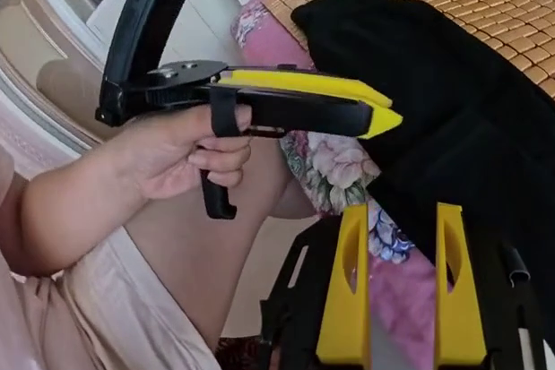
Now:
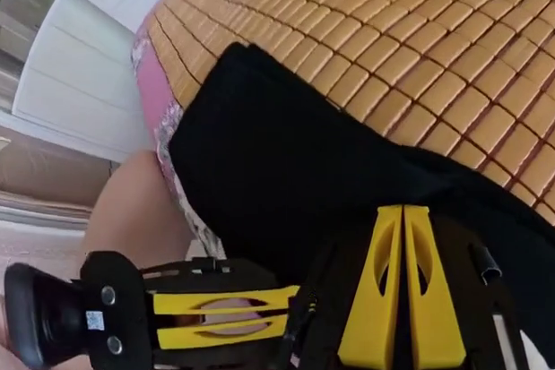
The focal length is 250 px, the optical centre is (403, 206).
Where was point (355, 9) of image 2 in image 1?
[524, 51]
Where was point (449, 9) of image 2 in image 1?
out of view
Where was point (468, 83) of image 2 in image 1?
out of view
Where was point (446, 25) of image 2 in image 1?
out of view
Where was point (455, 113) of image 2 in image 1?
out of view
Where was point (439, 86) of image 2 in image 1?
out of view
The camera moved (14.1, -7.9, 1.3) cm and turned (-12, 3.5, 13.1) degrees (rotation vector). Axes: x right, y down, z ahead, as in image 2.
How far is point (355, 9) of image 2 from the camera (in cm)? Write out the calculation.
Same point in image 1: (524, 51)
Lens distortion: too large to triangulate
Estimated depth ≈ 21.8 cm
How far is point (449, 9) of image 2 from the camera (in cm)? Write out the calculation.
Same point in image 1: out of view, so can't triangulate
Estimated depth ≈ 20.5 cm
